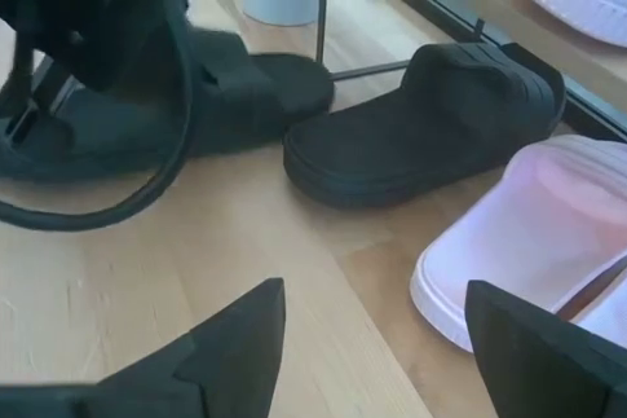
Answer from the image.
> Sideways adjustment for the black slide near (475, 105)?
Right by 0.099 meters.
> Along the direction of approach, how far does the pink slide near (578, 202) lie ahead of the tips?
0.193 meters.
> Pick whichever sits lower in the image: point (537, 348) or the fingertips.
Point (537, 348).
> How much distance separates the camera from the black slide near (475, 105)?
0.344 meters.
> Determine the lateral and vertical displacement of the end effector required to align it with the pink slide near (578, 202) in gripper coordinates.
Right by 0.161 meters, then down by 0.031 meters.
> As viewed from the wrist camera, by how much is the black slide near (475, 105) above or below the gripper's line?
Up by 0.032 meters.
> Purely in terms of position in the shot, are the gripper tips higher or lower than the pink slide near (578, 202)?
Lower.
